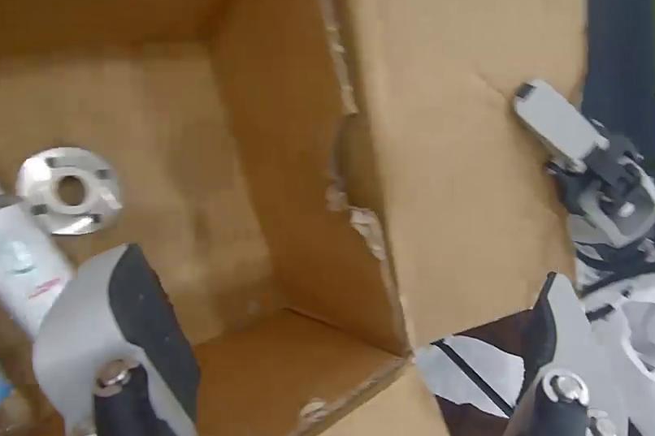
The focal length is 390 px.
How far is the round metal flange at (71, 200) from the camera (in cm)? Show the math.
Physical span ≈ 4.9 cm
Opposite edges: (54, 148), (83, 234)
Span in pixels = sqrt((83 - 54)^2 + (234 - 148)^2) = 91 px
Depth = focal length * physical span / span in pixels = 390 * 4.9 / 91 = 21.0 cm
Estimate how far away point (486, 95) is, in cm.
20.5
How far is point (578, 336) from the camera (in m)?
0.09
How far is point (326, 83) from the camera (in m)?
0.18
